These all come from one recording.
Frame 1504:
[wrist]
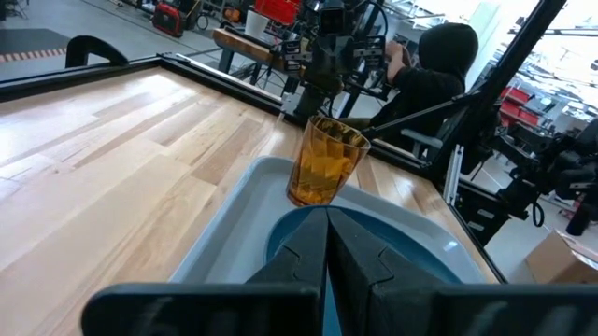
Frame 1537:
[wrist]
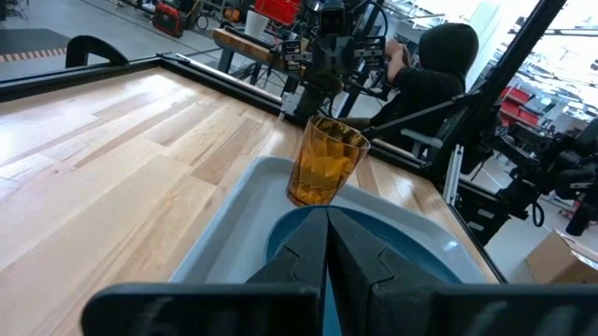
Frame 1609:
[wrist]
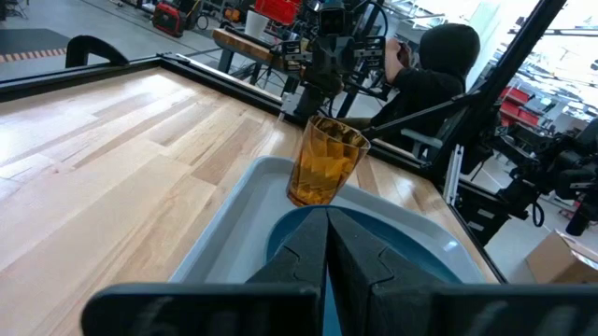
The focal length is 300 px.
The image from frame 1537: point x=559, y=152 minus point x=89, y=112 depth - 0.3 metres.
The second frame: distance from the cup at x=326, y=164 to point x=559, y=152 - 0.7 metres.
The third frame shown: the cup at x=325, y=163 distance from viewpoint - 0.4 metres.
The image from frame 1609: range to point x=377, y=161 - 0.7 metres.
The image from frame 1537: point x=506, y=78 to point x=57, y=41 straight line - 3.8 metres.
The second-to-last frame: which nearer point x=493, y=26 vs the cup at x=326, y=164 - The cup at x=326, y=164.
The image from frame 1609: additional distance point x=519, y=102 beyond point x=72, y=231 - 4.5 metres.
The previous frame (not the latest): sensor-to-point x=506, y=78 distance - 0.7 metres.
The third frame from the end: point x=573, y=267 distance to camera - 2.3 metres.
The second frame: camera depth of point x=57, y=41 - 2.9 metres.
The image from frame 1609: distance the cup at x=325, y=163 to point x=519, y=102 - 5.6 metres.
